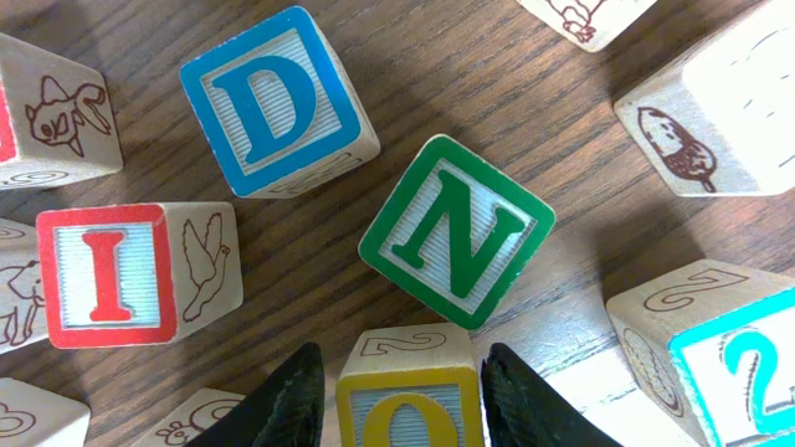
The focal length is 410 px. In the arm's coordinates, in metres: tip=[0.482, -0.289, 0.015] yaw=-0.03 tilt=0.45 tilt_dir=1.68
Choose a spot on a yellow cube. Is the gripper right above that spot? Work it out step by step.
Yellow cube: at (406, 385)
Where the gripper would land: (396, 366)
Offset right in the image ≈ 0.003 m
Offset up in the image ≈ 0.002 m
Image right, in the arm's axes = (cos(yaw), sin(yaw)) = (cos(-0.03), sin(-0.03)) = (1.000, -0.030)
Image up, in the arm's axes = (-sin(yaw), cos(yaw)) = (0.030, 1.000)
Move = offset right × image right + offset up × image up = 0.003 × (1.000, -0.030) + 0.002 × (0.030, 1.000) = (0.003, 0.002) m
Goal = tip + move = (0.482, -0.289) + (0.003, 0.002) = (0.485, -0.287) m
Length of the move = √(0.003² + 0.002²) = 0.004 m
Lined up (within 0.02 m)? 0.004 < 0.02, so yes
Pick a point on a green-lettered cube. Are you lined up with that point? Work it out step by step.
Green-lettered cube: at (460, 230)
Where the gripper would land: (396, 366)
Offset right in the image ≈ 0.013 m
Offset up in the image ≈ 0.032 m
Image right, in the arm's axes = (cos(yaw), sin(yaw)) = (cos(-0.03), sin(-0.03)) = (1.000, -0.030)
Image up, in the arm's axes = (-sin(yaw), cos(yaw)) = (0.030, 1.000)
Move = offset right × image right + offset up × image up = 0.013 × (1.000, -0.030) + 0.032 × (0.030, 1.000) = (0.014, 0.032) m
Goal = tip + move = (0.482, -0.289) + (0.014, 0.032) = (0.496, -0.257) m
Length of the move = √(0.014² + 0.032²) = 0.035 m
Lined up (within 0.02 m)? 0.035 ≥ 0.02, so no
